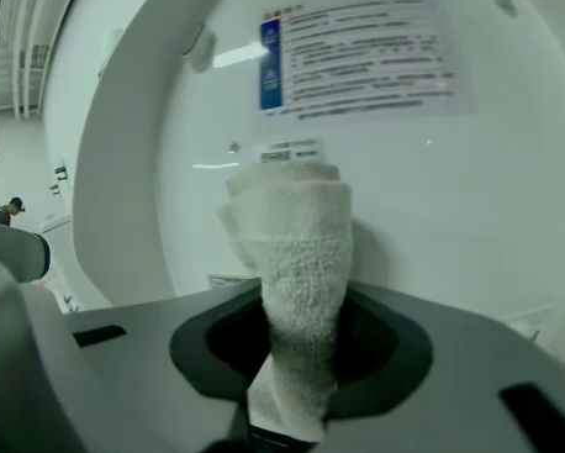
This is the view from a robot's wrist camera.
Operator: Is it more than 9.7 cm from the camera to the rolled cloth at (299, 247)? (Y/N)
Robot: N.
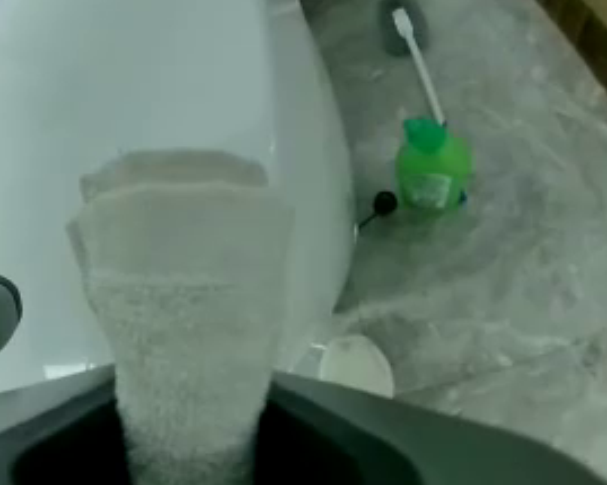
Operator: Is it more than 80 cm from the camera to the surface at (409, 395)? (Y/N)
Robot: N.
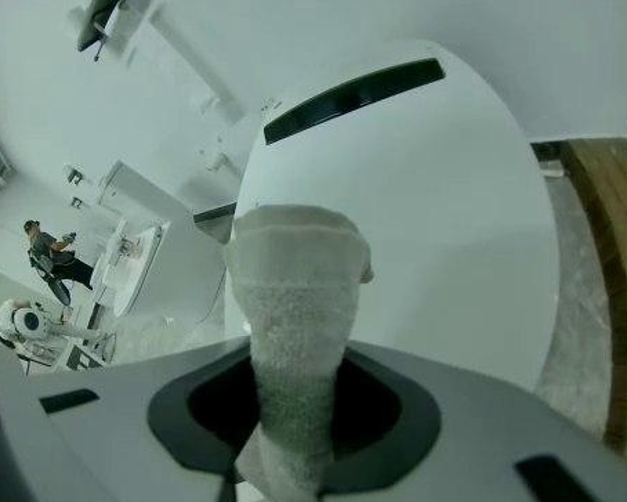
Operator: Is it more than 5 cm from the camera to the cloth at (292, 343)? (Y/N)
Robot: Y.
